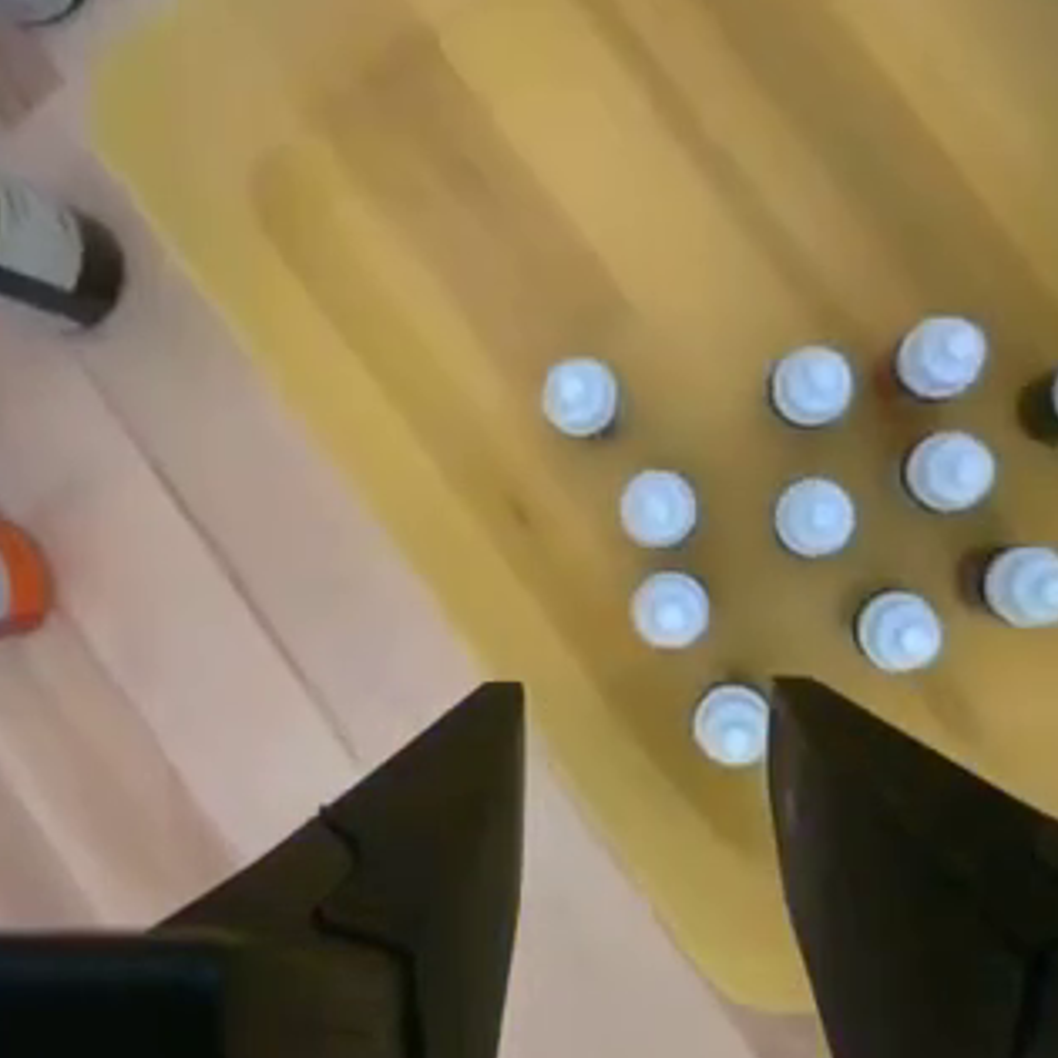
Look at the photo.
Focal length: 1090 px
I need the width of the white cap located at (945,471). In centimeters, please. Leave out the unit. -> 1.8
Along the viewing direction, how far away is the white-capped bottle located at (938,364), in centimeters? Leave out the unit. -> 23.8
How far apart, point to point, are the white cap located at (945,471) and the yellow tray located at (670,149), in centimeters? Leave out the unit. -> 11.3
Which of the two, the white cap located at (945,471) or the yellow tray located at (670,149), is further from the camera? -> yellow tray
